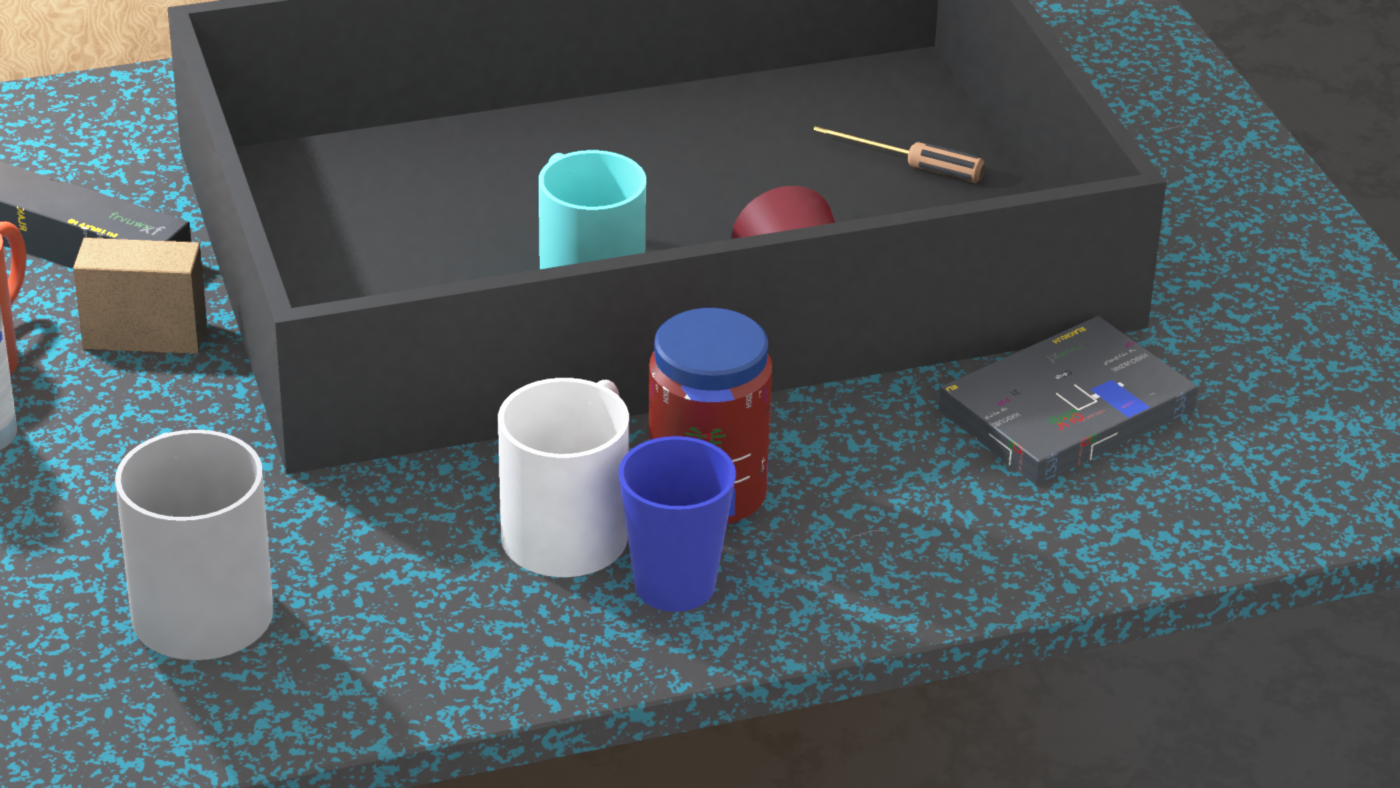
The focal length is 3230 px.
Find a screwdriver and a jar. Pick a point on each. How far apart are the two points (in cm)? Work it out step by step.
Screwdriver: at (932, 159), depth ≈ 235.0 cm
Jar: at (716, 393), depth ≈ 197.1 cm
Offset across the image ≈ 23.3 cm
Depth offset = 235.0 - 197.1 = 37.9 cm
Total distance = √(offset across the image² + depth offset²) = √(23.3² + 37.9²) = 44.5 cm
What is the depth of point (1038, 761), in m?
2.989
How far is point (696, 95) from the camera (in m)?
2.443
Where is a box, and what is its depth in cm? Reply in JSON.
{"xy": [1067, 399], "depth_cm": 211.6}
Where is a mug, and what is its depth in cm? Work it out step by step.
Location: (590, 208)
Opposite edges: (539, 210), (645, 210)
Apparent size = 645 - 539 = 106 px
True size ≈ 7.1 cm
Distance = focal length × true size / apparent size = 3230 × 7.1 / 106 = 216.3 cm
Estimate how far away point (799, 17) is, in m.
2.454
